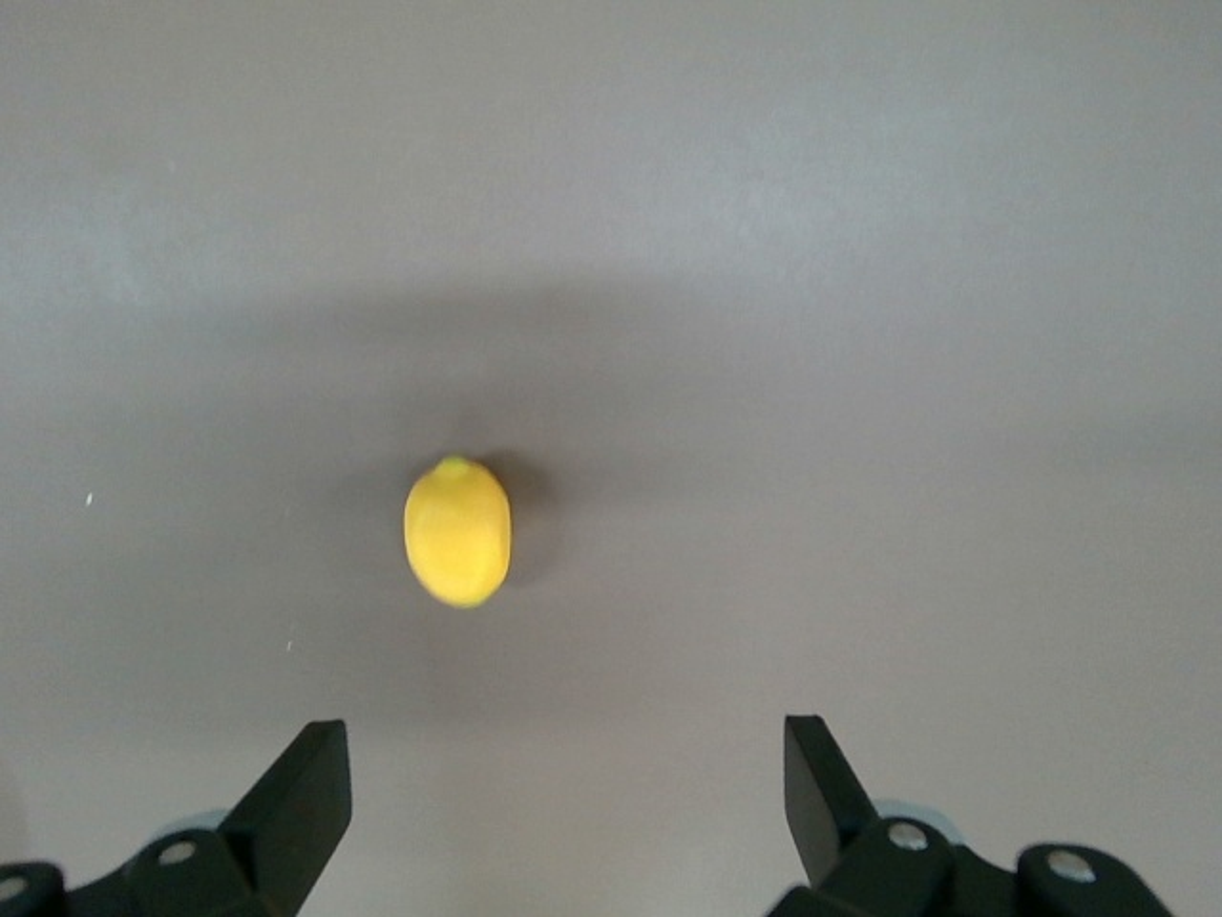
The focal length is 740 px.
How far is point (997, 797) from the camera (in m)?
0.517
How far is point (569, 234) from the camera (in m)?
0.428
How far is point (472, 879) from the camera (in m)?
0.554
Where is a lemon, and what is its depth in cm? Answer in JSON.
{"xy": [455, 514], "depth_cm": 42.1}
